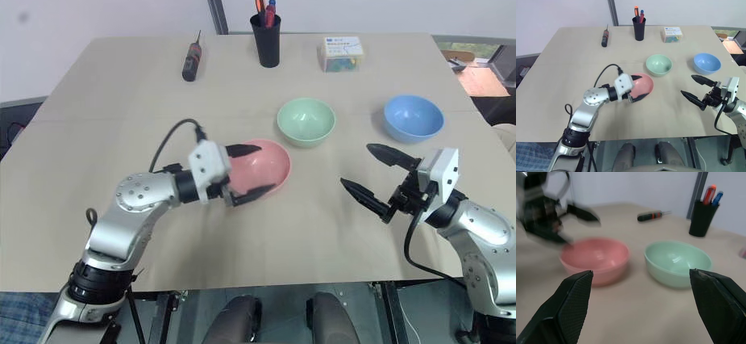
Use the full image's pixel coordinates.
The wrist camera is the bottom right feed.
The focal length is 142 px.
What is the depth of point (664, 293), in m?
0.26
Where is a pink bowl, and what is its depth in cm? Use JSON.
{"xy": [595, 256], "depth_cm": 33.1}
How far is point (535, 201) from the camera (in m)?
0.22
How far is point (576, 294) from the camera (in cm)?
7.1
